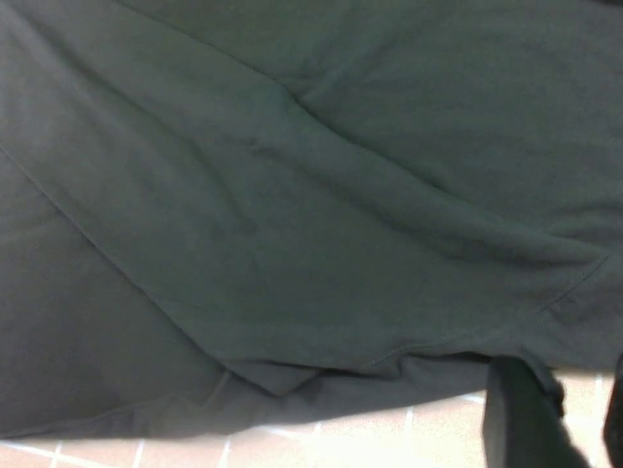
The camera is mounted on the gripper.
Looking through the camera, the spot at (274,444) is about 12.8 in away.
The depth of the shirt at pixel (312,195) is 14.6 in.
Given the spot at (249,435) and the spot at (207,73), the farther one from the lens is the spot at (207,73).
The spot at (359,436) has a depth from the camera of 12.6 in.
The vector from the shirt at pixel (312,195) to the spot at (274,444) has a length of 5.9 in.
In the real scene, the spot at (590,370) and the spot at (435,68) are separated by 8.3 in, point to point.
